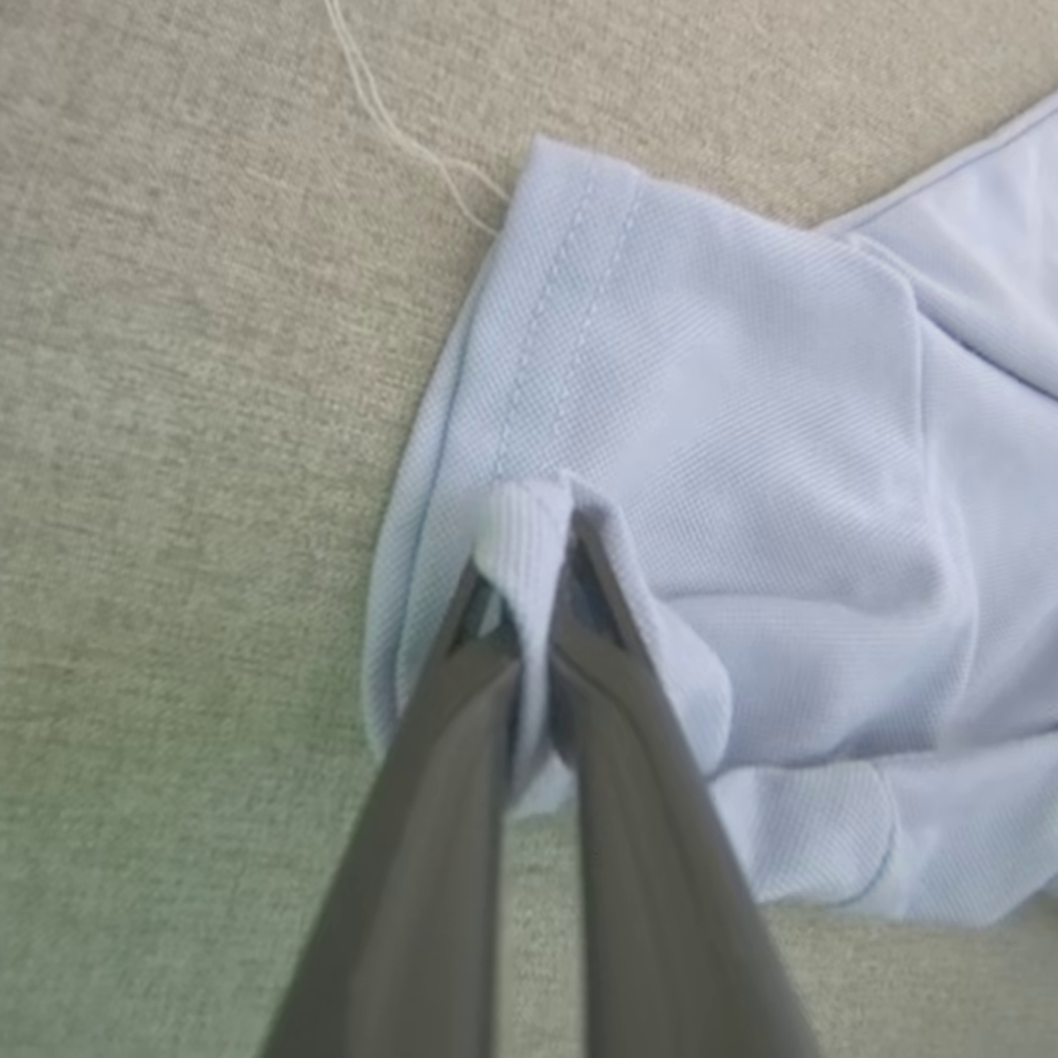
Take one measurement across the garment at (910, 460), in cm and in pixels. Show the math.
Physical size ≈ 15.4 cm
Opposite edges: (855, 211), (1010, 908)
Apparent size = √((1010 - 855)² + (908 - 211)²) = 714 px
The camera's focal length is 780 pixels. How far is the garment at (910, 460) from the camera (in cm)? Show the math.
Depth = focal length · physical size / apparent size = 780 · 15.4 / 714 = 16.8 cm
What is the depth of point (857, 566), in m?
0.152
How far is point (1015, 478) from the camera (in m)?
0.183
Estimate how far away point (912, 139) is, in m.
0.184
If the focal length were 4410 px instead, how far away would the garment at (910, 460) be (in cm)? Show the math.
Depth = focal length · physical size / apparent size = 4410 · 15.4 / 714 = 95.1 cm
